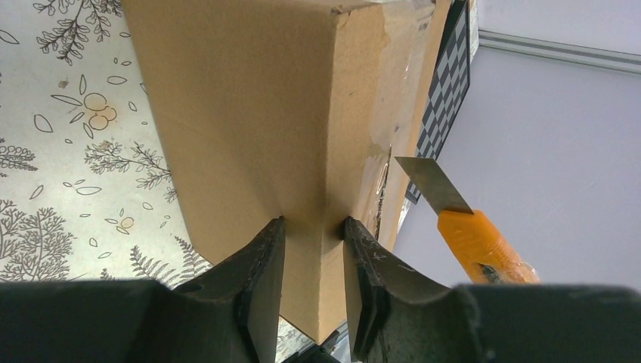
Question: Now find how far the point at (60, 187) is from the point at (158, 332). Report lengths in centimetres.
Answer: 15.4 centimetres

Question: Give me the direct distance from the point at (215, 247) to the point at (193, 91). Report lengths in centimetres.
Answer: 10.9 centimetres

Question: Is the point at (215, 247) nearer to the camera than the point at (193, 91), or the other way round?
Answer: The point at (193, 91)

